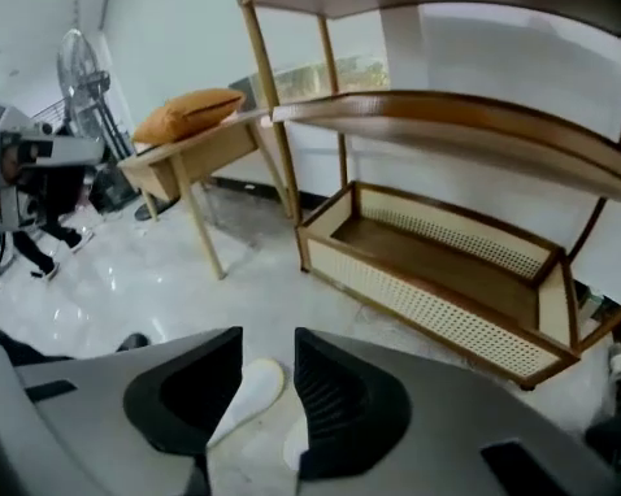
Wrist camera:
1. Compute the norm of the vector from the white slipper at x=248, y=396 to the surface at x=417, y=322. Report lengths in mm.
383 millimetres
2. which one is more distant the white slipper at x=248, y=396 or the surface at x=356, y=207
the surface at x=356, y=207
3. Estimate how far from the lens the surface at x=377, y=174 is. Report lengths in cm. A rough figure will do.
57 centimetres
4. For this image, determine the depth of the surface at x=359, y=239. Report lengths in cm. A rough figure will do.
62 centimetres
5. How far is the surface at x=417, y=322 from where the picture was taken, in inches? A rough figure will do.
15 inches
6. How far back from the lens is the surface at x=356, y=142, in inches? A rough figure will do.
21 inches
